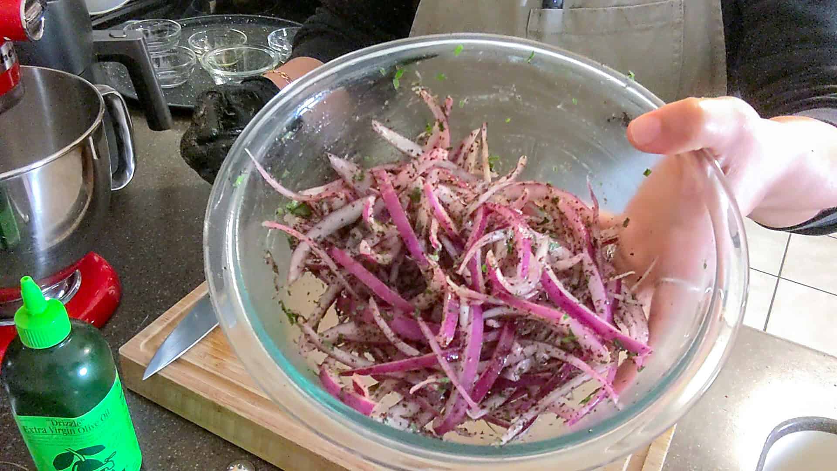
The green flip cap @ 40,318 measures 3 cm across.
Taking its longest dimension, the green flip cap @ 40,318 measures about 5 cm.
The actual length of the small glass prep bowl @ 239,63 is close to 10 cm.
